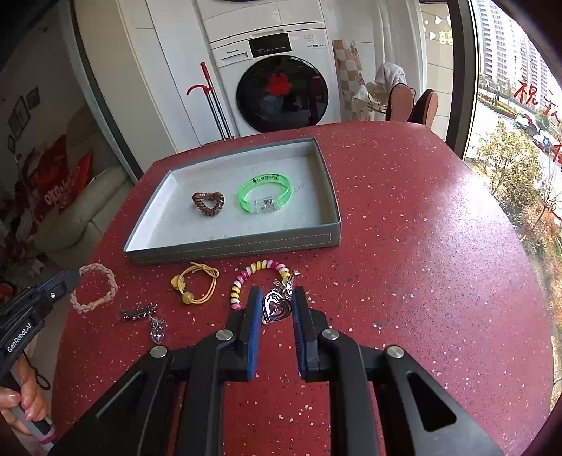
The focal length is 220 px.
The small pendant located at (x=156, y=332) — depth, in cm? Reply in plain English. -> It's about 20.3 cm away.
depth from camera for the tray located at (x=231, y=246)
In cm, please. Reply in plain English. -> The tray located at (x=231, y=246) sits about 23.6 cm away.
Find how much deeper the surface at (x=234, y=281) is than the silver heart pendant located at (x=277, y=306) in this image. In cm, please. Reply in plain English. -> The surface at (x=234, y=281) sits 10.1 cm further back.
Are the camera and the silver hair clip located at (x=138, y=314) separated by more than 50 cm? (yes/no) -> No
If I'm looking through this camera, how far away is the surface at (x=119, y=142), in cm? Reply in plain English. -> Depth: 84.7 cm.
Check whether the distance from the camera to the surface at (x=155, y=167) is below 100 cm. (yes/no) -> Yes
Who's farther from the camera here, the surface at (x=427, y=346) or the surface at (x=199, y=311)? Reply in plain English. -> That's the surface at (x=199, y=311).
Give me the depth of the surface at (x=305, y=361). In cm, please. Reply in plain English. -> Somewhere near 6.7 cm.
